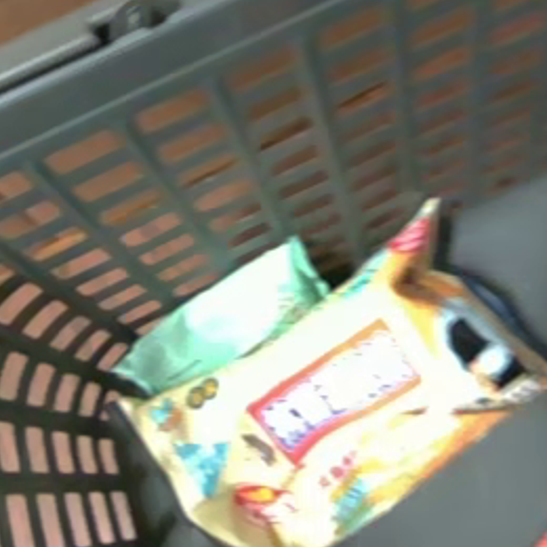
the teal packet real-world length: 5 inches
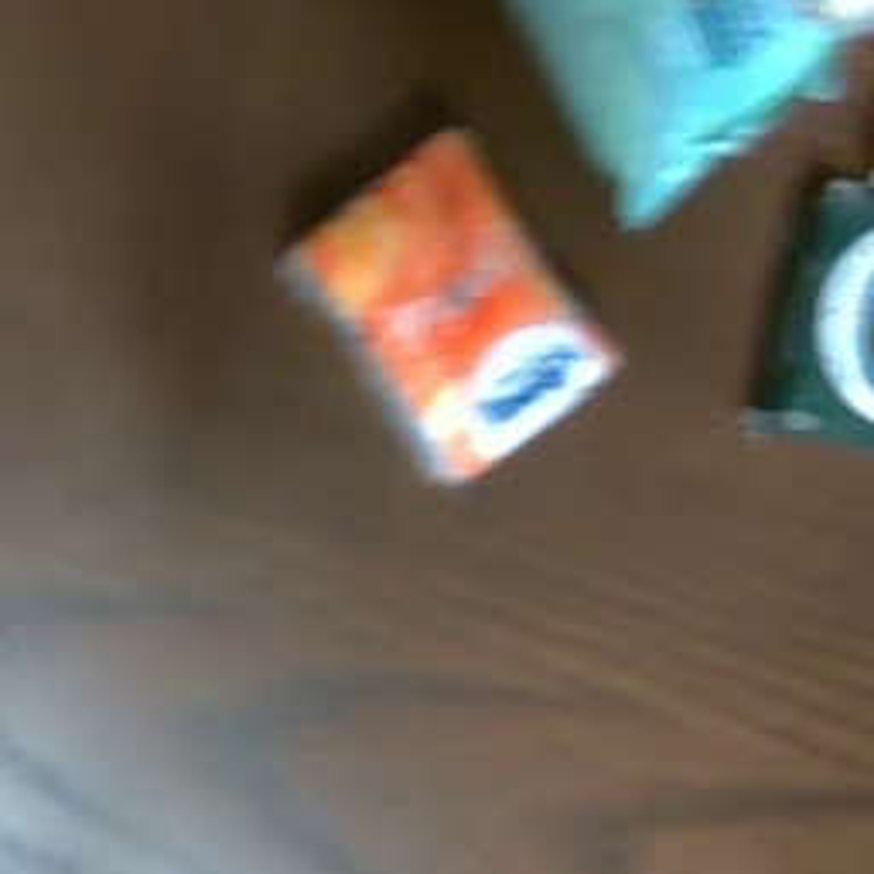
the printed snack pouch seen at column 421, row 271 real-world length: 3 inches
